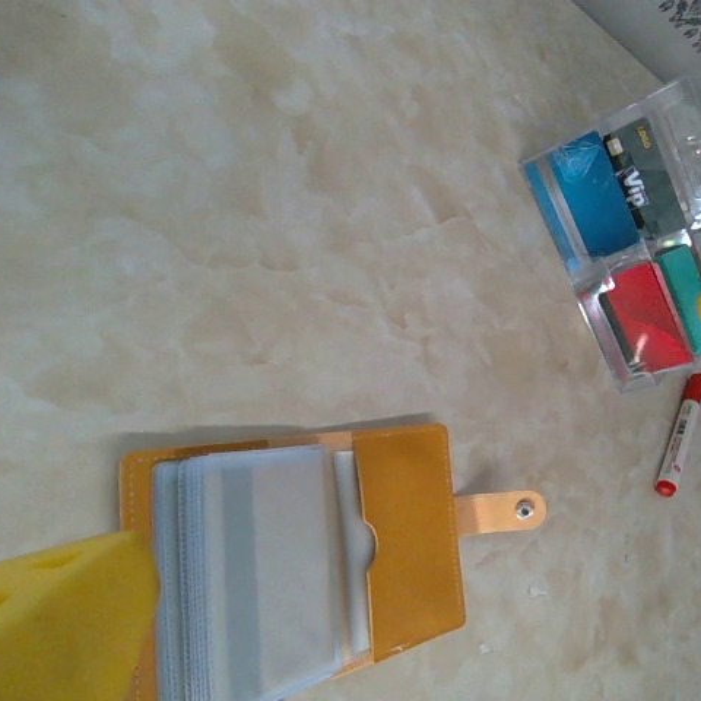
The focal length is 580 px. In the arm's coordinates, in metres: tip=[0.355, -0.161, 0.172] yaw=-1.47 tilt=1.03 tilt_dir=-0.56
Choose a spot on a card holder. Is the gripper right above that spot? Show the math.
Card holder: at (403, 533)
Where the gripper would land: (119, 539)
Offset right in the picture ≈ 0.124 m
Offset up in the picture ≈ 0.002 m
Picture right, in the arm's axes = (cos(yaw), sin(yaw)) = (cos(-1.47), sin(-1.47)) = (0.101, -0.995)
Picture up, in the arm's axes = (-sin(yaw), cos(yaw)) = (0.995, 0.101)
Move = offset right × picture right + offset up × picture up = 0.124 × (0.101, -0.995) + 0.002 × (0.995, 0.101) = (0.015, -0.123) m
Target = tip + move = (0.355, -0.161) + (0.015, -0.123) = (0.370, -0.284) m
Distance to move = √(0.015² + (-0.123)²) = 0.124 m
Lined up (within 0.02 m)? 0.124 ≥ 0.02, so no
